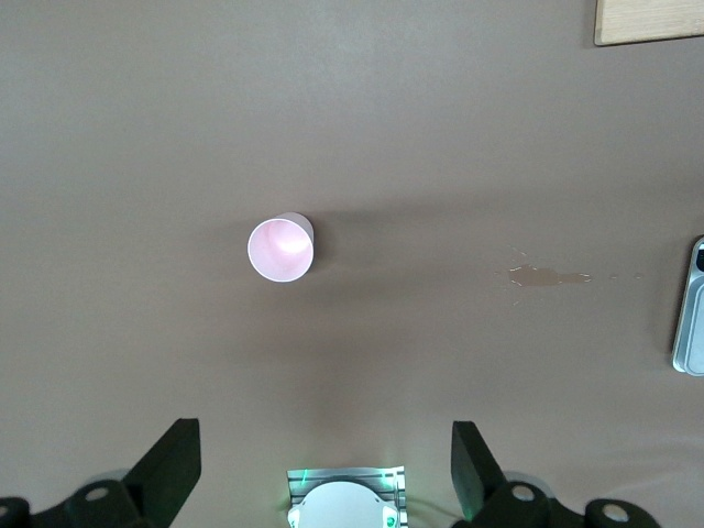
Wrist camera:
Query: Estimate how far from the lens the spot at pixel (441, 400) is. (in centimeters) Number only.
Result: 65.5
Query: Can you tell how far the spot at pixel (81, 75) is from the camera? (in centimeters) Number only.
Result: 50.3
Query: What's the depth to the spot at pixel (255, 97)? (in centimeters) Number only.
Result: 50.8
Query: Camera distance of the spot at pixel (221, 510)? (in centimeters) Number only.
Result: 74.7
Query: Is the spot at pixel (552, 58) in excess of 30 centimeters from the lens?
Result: Yes
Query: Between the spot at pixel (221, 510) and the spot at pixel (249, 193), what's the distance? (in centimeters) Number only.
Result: 57.0
